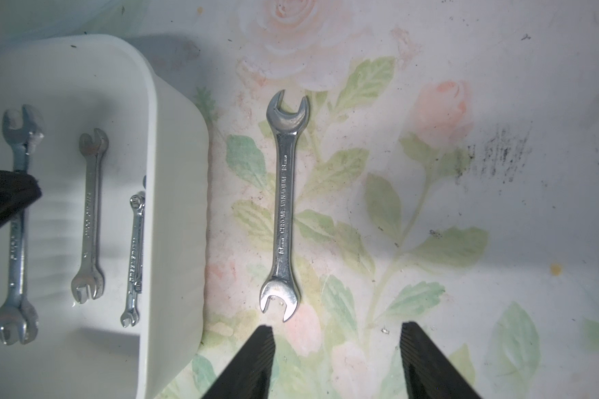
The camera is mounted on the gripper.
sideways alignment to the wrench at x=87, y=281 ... 22.5 centimeters left.
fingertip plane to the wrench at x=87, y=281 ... 9.4 centimeters.
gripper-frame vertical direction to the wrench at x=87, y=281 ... Down.
